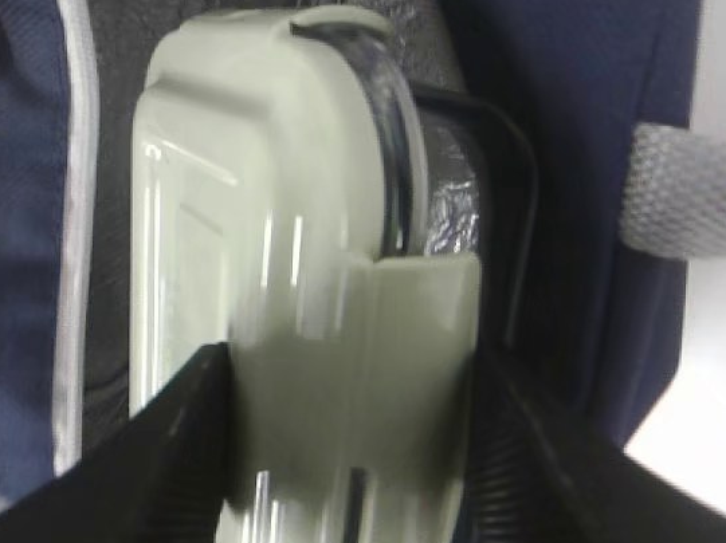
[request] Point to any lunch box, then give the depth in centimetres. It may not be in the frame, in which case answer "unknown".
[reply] (286, 260), 10 cm
